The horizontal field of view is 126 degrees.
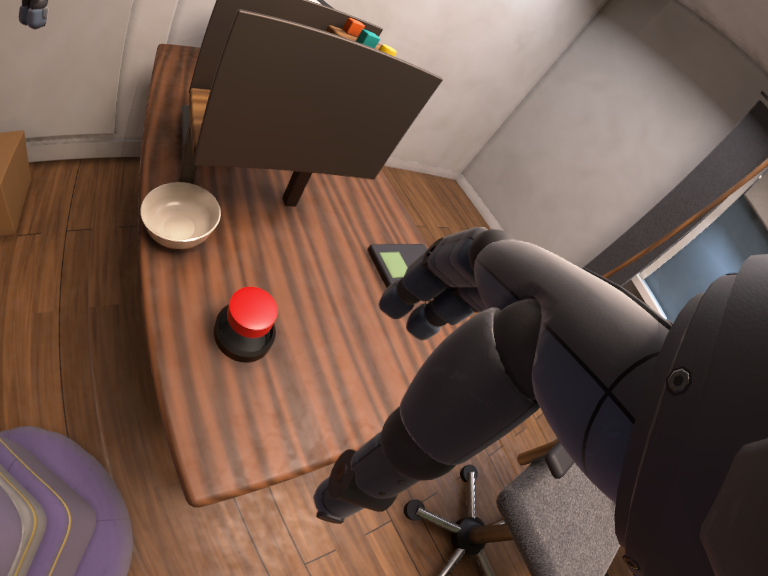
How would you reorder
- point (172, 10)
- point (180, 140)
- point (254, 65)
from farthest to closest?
point (172, 10) > point (180, 140) > point (254, 65)

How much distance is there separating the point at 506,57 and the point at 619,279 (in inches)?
70.89

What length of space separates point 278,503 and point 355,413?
2.499 feet

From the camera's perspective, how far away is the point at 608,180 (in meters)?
2.167

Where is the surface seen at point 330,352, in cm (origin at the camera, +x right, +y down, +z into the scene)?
(-9.4, 11.3, 60.1)

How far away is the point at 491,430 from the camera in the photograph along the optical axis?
2.79 inches

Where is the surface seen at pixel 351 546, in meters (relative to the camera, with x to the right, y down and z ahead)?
(-0.117, 0.932, 1.021)

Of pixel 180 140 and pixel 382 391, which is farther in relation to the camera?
pixel 180 140

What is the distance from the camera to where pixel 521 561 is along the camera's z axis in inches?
49.59

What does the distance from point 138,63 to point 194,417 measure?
161.3 centimetres

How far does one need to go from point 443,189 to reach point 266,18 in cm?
285.2

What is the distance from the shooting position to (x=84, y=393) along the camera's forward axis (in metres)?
0.842

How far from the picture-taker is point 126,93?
1.165 meters

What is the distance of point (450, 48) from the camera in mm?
1920

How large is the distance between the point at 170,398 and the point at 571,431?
0.510 m

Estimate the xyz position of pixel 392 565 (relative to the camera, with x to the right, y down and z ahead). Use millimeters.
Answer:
(32, 1048, 1034)

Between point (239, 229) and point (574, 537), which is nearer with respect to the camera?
point (239, 229)

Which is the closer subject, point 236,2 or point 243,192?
point 236,2

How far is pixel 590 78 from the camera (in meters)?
2.098

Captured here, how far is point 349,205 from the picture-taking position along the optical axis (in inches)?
34.48

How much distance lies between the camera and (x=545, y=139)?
8.265 ft

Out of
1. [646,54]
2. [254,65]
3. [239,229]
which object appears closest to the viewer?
[254,65]

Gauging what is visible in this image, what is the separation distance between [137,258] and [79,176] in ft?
2.156
